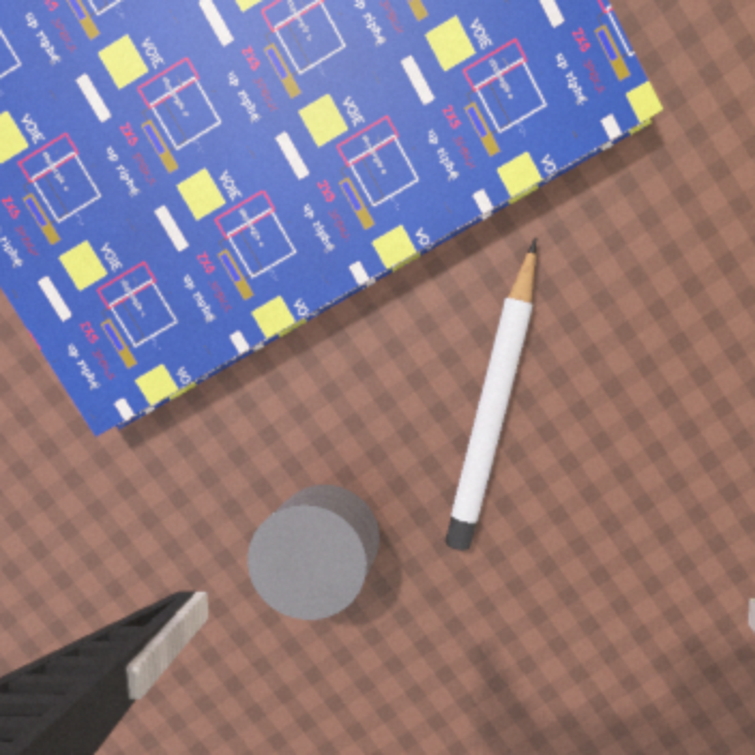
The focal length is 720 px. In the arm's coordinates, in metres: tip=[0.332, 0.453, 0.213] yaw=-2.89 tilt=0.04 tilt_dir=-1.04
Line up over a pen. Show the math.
Pen: pixel (492, 406)
Where the gripper would land: (482, 448)
Gap right in the picture ≈ 0.003 m
Gap up in the picture ≈ 0.017 m
Picture right, in the arm's axes = (cos(yaw), sin(yaw)) = (cos(-2.89), sin(-2.89)) = (-0.969, -0.249)
Picture up, in the arm's axes = (-sin(yaw), cos(yaw)) = (0.249, -0.969)
Move = gap right × picture right + gap up × picture up = 0.003 × (-0.969, -0.249) + 0.017 × (0.249, -0.969) = (0.001, -0.017) m
Target = tip + move = (0.332, 0.453) + (0.001, -0.017) = (0.333, 0.436) m
Distance to move = √(0.001² + (-0.017)²) = 0.017 m
Already lined up (within 0.02 m)? 0.017 < 0.02, so yes
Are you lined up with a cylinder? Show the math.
Cylinder: pixel (314, 552)
Where the gripper would land: (482, 448)
Gap right in the picture ≈ -0.063 m
Gap up in the picture ≈ -0.036 m
Picture right, in the arm's axes = (cos(yaw), sin(yaw)) = (cos(-2.89), sin(-2.89)) = (-0.969, -0.249)
Picture up, in the arm's axes = (-sin(yaw), cos(yaw)) = (0.249, -0.969)
Move = gap right × picture right + gap up × picture up = -0.063 × (-0.969, -0.249) + (-0.036) × (0.249, -0.969) = (0.052, 0.051) m
Target = tip + move = (0.332, 0.453) + (0.052, 0.051) = (0.384, 0.504) m
Distance to move = √(0.052² + 0.051²) = 0.073 m
Lined up (within 0.02 m)? 0.073 ≥ 0.02, so no
